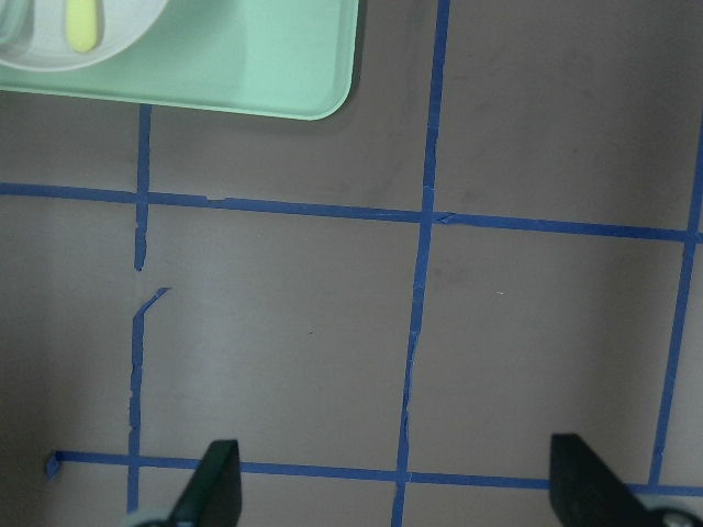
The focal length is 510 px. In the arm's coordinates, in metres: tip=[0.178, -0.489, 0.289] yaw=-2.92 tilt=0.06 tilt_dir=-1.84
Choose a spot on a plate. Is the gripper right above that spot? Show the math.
Plate: pixel (37, 46)
Going straight down, the gripper lands at: (360, 314)
Gap right in the image ≈ -0.261 m
Gap up in the image ≈ 0.233 m
Image right, in the arm's axes = (cos(yaw), sin(yaw)) = (cos(-2.92), sin(-2.92)) = (-0.976, -0.220)
Image up, in the arm's axes = (-sin(yaw), cos(yaw)) = (0.220, -0.976)
Move = gap right * image right + gap up * image up = -0.261 * (-0.976, -0.220) + 0.233 * (0.220, -0.976) = (0.306, -0.170) m
Goal = tip + move = (0.178, -0.489) + (0.306, -0.170) = (0.484, -0.659) m
Length of the move = sqrt(0.306^2 + (-0.170)^2) = 0.350 m
Lined up (within 0.02 m)? 0.350 >= 0.02, so no
